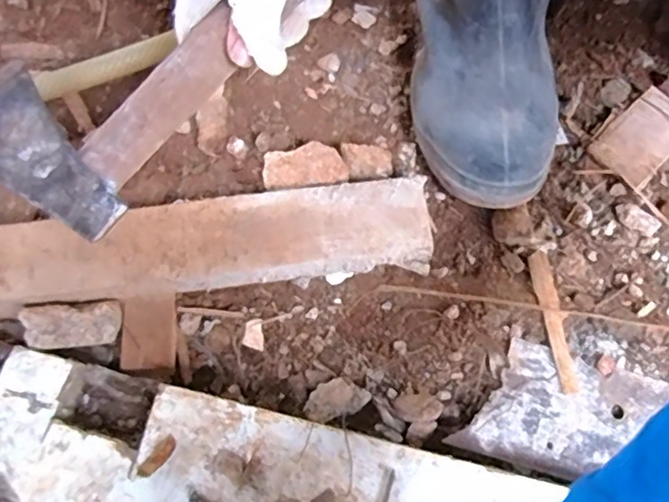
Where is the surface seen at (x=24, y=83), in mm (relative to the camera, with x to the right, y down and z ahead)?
(-154, -83, 281)

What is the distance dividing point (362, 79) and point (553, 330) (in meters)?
0.242

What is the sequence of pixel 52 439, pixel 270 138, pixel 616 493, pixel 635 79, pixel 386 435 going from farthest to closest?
pixel 635 79, pixel 270 138, pixel 386 435, pixel 52 439, pixel 616 493

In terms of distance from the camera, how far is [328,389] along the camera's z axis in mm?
383

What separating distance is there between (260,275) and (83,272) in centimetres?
11.6

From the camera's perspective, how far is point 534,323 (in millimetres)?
405

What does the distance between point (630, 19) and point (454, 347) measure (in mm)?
323

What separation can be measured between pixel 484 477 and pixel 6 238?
34.3 cm

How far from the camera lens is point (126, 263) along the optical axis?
0.374m

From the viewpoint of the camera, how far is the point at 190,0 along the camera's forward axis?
0.346 m

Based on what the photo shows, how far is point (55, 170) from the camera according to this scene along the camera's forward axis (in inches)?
12.19

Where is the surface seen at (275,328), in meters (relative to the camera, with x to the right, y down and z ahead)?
(-0.042, 0.055, 0.406)

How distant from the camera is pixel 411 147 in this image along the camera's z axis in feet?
1.463

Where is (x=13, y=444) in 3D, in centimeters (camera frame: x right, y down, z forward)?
(-19.0, 11.4, 33.5)

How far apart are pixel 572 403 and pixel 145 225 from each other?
311mm

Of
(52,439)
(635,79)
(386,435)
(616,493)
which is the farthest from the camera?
(635,79)

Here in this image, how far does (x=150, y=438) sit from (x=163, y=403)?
0.068ft

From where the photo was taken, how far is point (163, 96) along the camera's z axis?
13.35 inches

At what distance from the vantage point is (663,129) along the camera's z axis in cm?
45.2

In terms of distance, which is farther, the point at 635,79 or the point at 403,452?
the point at 635,79

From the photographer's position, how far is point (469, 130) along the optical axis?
39.9 centimetres

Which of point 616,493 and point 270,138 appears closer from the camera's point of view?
point 616,493

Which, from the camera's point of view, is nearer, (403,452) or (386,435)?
(403,452)
